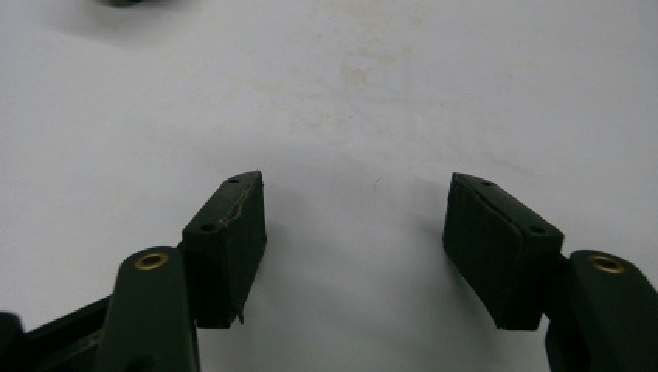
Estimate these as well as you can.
<question>What margin of depth does the surface at (657, 254) have over the surface at (143, 258)? [inches] Round it. Leave out the unit.</question>
<answer>2</answer>
<question>Determine whether the surface at (576, 168) is positioned at a distance of less than 2.1 inches from the camera.</question>
<answer>no</answer>
<question>Which sits in front relative to the camera, the surface at (190, 117) or the surface at (503, 230)?</question>
<answer>surface at (503, 230)</answer>
